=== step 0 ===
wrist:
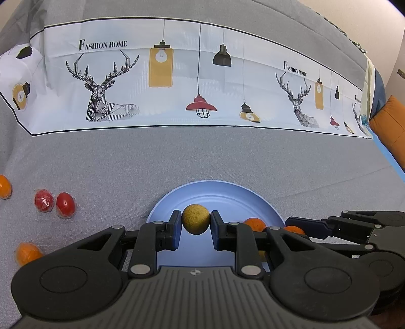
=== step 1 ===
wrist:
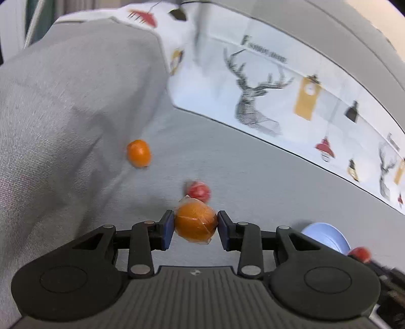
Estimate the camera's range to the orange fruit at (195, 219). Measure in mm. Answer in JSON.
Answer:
{"result_mm": 140}
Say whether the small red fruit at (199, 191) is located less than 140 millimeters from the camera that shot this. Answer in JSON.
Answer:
{"result": false}
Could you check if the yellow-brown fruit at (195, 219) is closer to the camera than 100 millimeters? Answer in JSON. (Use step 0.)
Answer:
{"result": false}
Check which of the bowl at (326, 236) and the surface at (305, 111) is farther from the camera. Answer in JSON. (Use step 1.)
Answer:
{"result": "surface at (305, 111)"}
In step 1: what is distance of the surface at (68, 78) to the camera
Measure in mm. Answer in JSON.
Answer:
{"result_mm": 133}
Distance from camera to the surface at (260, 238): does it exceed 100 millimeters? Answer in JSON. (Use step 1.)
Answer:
{"result": false}
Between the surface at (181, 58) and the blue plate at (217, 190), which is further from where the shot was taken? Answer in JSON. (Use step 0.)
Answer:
{"result": "surface at (181, 58)"}
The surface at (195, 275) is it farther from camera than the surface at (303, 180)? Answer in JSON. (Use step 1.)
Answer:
{"result": false}
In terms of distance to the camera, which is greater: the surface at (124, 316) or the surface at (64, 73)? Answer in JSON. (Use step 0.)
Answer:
{"result": "surface at (64, 73)"}
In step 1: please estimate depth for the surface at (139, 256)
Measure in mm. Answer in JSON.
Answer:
{"result_mm": 69}
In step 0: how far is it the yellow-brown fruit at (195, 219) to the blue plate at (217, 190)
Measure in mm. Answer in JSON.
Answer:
{"result_mm": 142}
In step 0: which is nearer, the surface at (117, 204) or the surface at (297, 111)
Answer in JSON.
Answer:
{"result": "surface at (117, 204)"}
